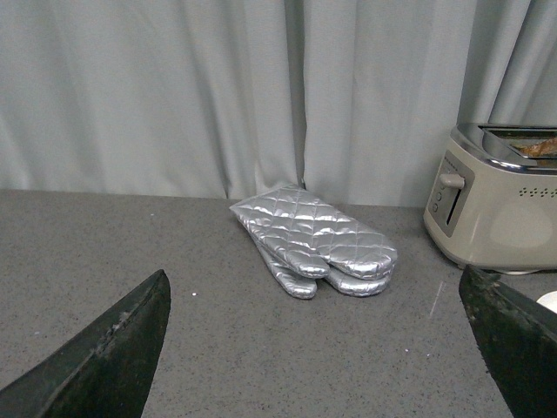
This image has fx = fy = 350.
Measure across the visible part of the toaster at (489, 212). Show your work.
Actual size ~ 22.6 cm
Edge pixels: (489, 124), (489, 268)
Size in pixels = 268 - 124 = 144 px
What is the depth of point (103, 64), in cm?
56.8
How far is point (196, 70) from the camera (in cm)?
57.1
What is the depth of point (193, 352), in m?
0.40
